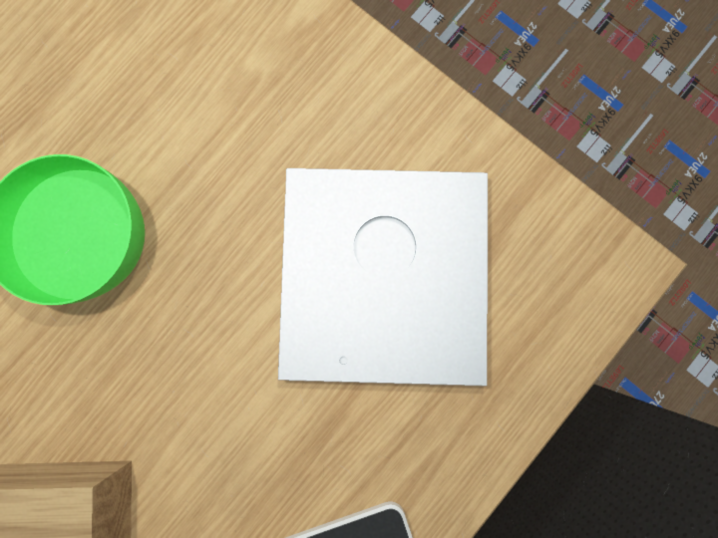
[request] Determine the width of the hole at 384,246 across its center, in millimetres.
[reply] 47
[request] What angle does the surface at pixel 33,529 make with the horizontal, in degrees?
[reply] 0
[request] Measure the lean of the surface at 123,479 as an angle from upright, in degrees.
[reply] 0
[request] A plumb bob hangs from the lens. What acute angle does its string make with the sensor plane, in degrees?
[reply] 85
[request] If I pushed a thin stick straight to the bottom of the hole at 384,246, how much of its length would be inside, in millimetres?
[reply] 6
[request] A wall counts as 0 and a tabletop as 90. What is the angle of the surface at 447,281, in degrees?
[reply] 90
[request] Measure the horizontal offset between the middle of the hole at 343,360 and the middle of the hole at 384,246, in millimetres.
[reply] 89
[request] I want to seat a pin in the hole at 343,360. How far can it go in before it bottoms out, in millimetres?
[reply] 3
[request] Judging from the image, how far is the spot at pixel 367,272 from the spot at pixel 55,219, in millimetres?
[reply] 242
